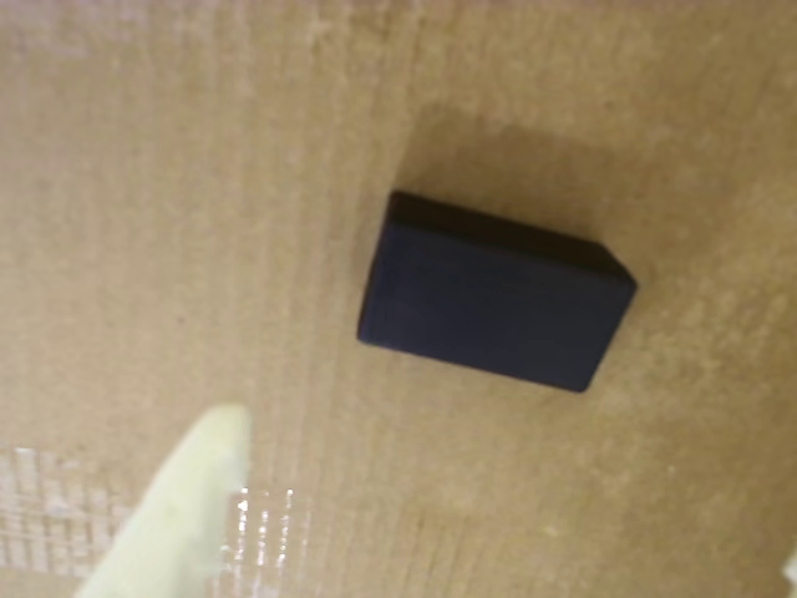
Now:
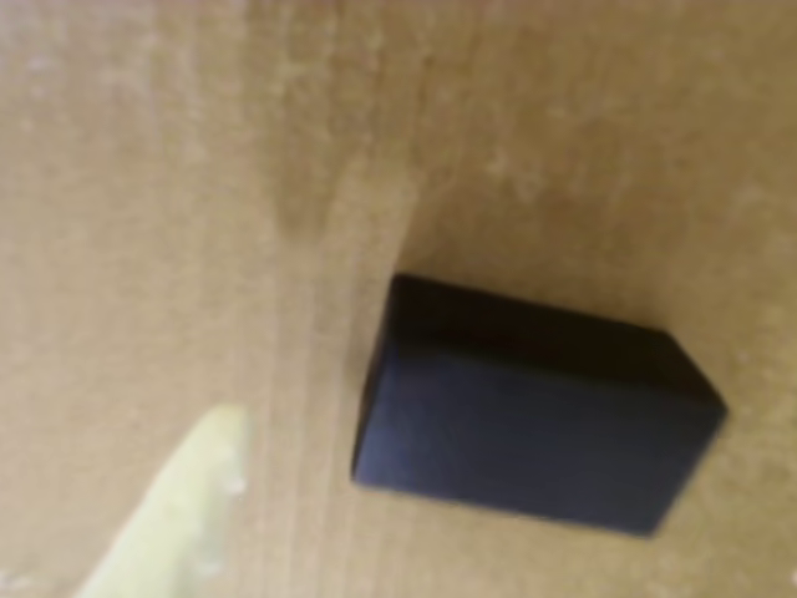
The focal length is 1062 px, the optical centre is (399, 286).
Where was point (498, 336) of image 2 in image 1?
[471, 233]
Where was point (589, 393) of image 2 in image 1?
[538, 274]
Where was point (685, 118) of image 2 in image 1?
[612, 71]
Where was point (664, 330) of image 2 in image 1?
[599, 241]
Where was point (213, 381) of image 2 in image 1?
[246, 280]
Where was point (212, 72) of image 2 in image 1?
[261, 27]
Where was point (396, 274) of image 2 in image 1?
[393, 191]
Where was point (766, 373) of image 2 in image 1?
[680, 281]
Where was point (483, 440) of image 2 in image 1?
[458, 312]
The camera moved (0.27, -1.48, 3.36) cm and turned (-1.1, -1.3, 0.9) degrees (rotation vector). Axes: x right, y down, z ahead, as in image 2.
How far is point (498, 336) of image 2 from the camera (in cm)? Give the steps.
In image 1: (471, 233)
Lens distortion: small
With the camera's turn undone = (471, 233) rotated by (1.1, 1.3, -0.9) degrees = (494, 211)
Disparity in y = 211 - 336 = -125 px
Pixels from centre = 211 - 286 = -75 px
Depth = (focal length * move down - pixels from centre * move ahead) / disparity = (1062 * (-1.48) - (-75) * 3.36) / (-125) = (-1571.76 - (-252)) / (-125) = -1319.76 / (-125) = 10.6 cm
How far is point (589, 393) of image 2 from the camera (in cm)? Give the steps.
In image 1: (538, 274)
Lens distortion: small
With the camera's turn undone = (538, 274) rotated by (1.1, 1.3, -0.9) degrees = (562, 251)
Disparity in y = 251 - 393 = -142 px
Pixels from centre = 251 - 286 = -35 px
Depth = (focal length * move down - pixels from centre * move ahead) / disparity = (1062 * (-1.48) - (-35) * 3.36) / (-142) = (-1571.76 - (-117.6)) / (-142) = -1454.16 / (-142) = 10.2 cm
